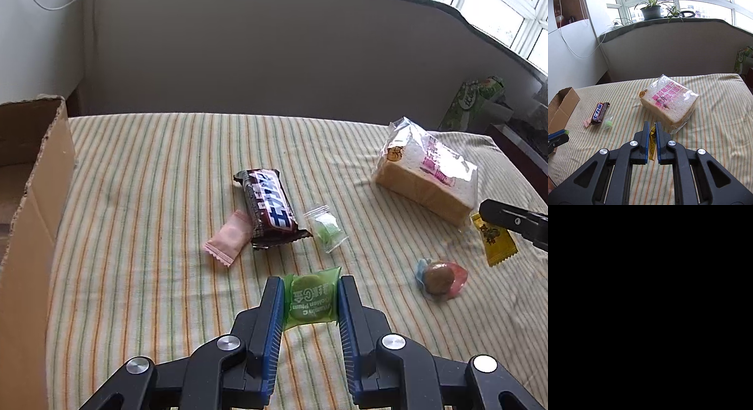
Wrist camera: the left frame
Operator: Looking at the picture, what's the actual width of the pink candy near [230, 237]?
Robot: 2.0 cm
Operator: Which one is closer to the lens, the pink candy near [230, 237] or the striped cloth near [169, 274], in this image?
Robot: the striped cloth
